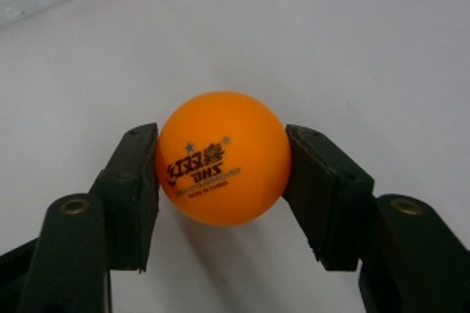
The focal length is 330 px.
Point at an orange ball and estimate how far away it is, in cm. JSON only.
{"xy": [222, 151], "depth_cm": 6.9}
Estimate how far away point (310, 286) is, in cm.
12.3
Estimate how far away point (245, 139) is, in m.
0.069
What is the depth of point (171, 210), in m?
0.128
